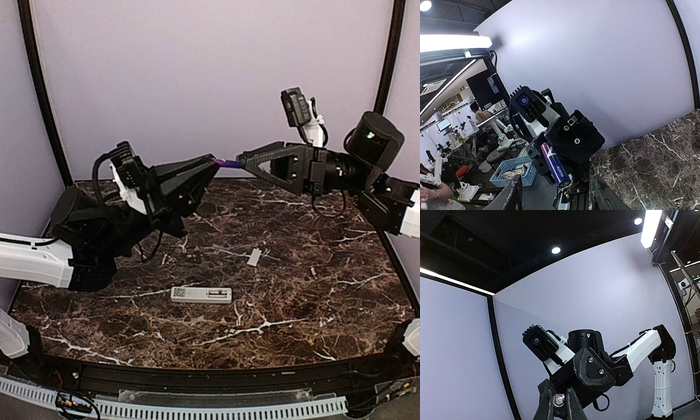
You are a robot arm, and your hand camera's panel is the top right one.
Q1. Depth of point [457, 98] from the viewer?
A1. 3.772 metres

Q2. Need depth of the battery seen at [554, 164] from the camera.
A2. 0.108 metres

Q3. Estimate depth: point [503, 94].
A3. 0.785 metres

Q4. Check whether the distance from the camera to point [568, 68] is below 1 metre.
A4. yes

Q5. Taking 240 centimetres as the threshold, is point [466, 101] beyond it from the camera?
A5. yes

